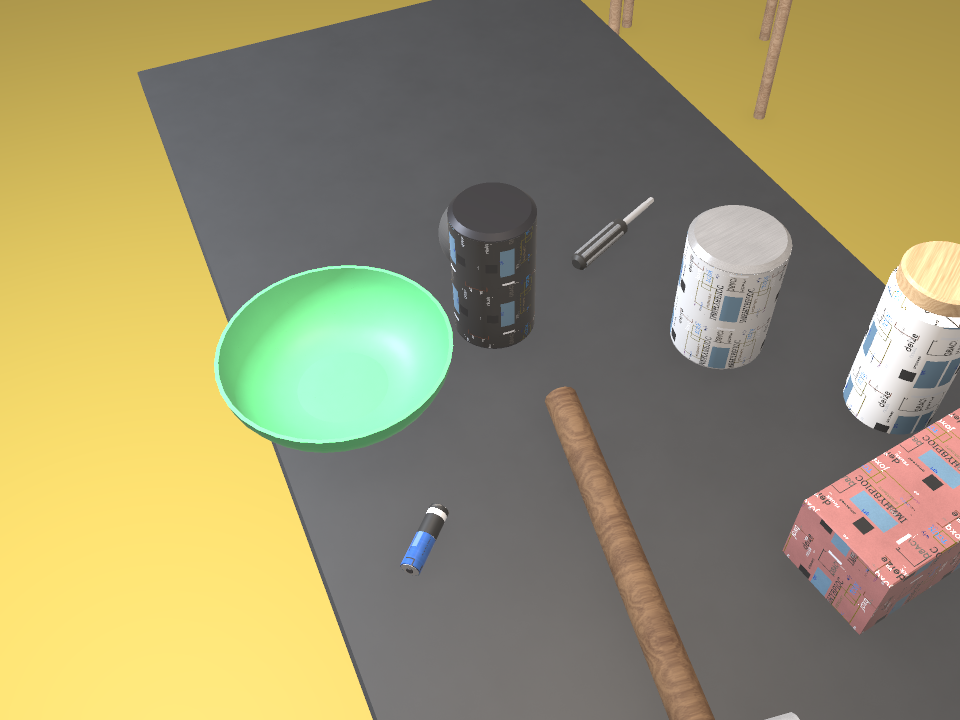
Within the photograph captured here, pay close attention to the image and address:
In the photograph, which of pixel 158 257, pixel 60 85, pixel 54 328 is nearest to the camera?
pixel 54 328

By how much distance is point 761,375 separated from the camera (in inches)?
28.34

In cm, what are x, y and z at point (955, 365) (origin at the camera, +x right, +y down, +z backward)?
(31.9, 0.4, -62.0)

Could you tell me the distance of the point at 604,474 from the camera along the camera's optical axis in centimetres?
63.4

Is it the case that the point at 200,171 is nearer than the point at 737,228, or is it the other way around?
the point at 737,228

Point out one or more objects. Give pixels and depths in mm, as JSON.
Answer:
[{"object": "battery", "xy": [424, 539], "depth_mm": 616}, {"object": "bowl", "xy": [334, 358], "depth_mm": 739}]

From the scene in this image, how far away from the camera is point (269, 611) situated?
4.812 ft

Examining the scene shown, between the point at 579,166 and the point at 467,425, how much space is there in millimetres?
331

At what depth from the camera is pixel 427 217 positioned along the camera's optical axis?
2.809ft

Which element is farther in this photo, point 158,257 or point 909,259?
point 158,257

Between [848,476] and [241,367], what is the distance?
0.438 m

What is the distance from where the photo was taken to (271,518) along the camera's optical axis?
5.183 ft

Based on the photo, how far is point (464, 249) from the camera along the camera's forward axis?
670 mm

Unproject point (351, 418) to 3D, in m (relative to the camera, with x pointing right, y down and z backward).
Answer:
(-0.097, 0.044, -0.698)

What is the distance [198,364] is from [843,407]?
1.393 metres

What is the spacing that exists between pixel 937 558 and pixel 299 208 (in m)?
0.605

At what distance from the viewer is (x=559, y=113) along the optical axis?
96.0 centimetres

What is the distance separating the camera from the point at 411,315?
737 millimetres
